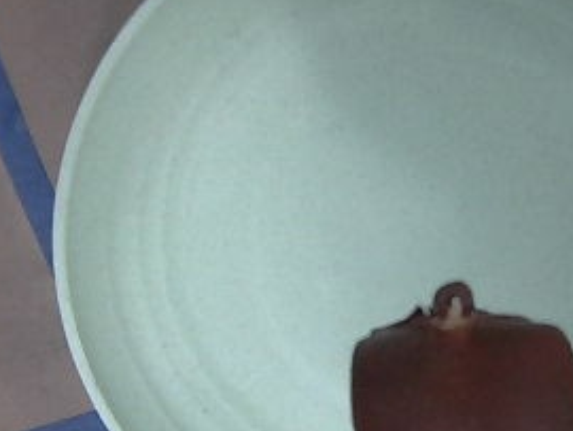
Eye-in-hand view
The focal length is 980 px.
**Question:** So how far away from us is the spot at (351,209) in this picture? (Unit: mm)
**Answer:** The spot at (351,209) sits about 269 mm away.

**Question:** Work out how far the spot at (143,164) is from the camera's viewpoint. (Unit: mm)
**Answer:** The depth is 264 mm.

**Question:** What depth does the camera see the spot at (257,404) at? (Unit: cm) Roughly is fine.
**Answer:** It's about 29 cm away.

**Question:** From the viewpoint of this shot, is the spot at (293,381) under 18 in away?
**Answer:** yes

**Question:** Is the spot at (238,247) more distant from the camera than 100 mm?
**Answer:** yes

